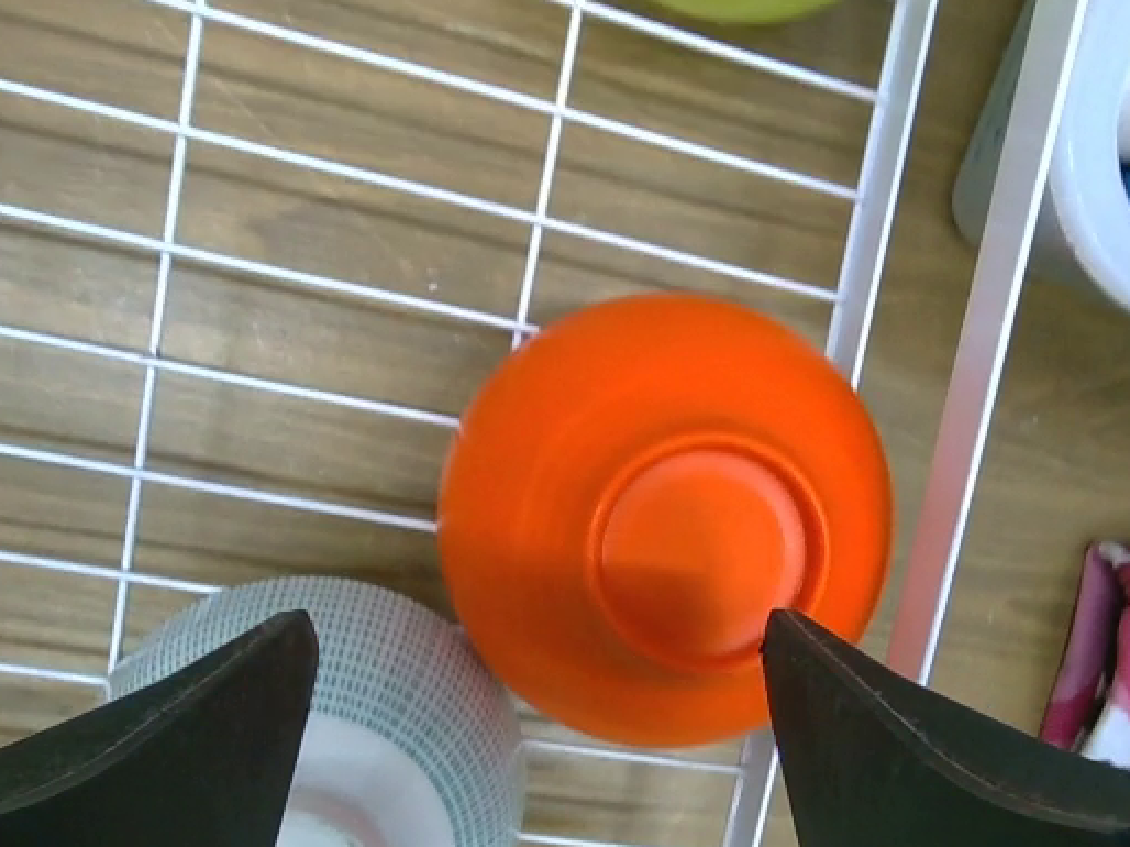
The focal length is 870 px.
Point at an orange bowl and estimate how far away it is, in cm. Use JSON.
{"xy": [665, 476], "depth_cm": 16.6}
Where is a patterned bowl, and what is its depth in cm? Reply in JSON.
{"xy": [401, 823], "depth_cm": 18.3}
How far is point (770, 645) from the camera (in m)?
0.148
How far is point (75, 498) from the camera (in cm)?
24.3
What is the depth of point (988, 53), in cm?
27.1
